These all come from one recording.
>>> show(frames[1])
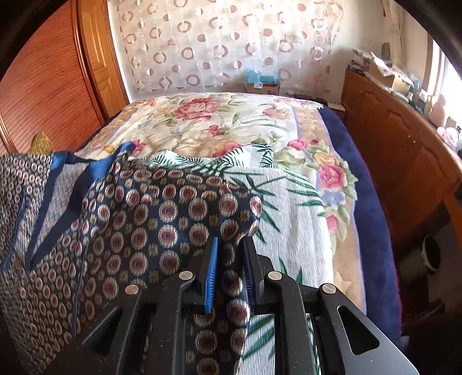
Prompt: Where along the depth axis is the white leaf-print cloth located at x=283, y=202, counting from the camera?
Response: 5.9 inches

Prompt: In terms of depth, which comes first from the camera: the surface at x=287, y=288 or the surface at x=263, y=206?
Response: The surface at x=287, y=288

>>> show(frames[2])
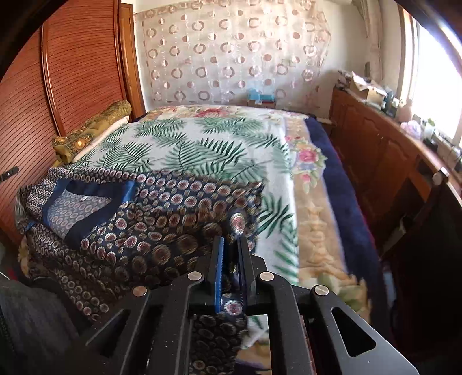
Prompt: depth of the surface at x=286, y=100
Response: 65.9 inches

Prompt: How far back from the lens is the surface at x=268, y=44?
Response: 51.8 inches

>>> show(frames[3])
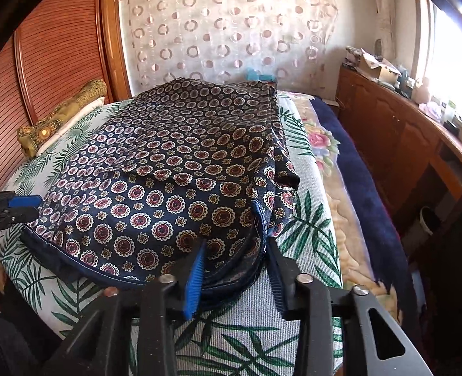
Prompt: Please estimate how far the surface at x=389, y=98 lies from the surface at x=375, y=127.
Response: 10.2 inches

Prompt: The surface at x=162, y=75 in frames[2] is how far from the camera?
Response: 67.0 inches

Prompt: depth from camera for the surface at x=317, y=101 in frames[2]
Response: 62.4 inches

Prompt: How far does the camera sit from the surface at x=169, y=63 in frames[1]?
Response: 52.9 inches

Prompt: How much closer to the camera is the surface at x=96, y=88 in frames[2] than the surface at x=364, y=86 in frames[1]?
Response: 9.0 inches

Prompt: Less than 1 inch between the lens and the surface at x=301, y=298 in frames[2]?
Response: Nope

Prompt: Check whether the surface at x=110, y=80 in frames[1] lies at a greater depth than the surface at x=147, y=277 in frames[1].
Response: Yep

